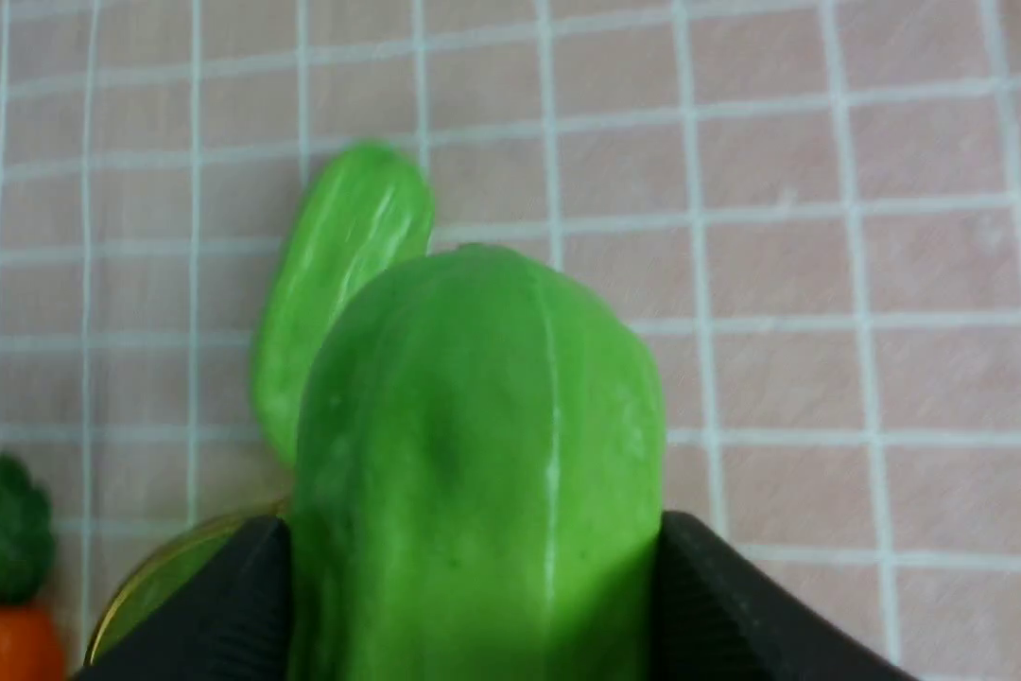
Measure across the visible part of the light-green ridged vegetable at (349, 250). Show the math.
Physical size ≈ 9.9 cm
Opposite edges: (253, 403), (407, 159)
Size in pixels = sqrt((407 - 253)^2 + (403 - 159)^2) = 289 px
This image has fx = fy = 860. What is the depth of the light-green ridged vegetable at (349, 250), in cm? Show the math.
Distance from the camera = focal length * physical size / size in pixels = 860 * 9.9 / 289 = 29.5 cm
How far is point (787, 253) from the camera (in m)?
0.280
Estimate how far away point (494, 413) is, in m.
0.092
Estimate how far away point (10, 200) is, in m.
0.357
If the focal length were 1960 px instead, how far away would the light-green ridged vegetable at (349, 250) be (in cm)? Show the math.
Distance from the camera = focal length * physical size / size in pixels = 1960 * 9.9 / 289 = 67.1 cm
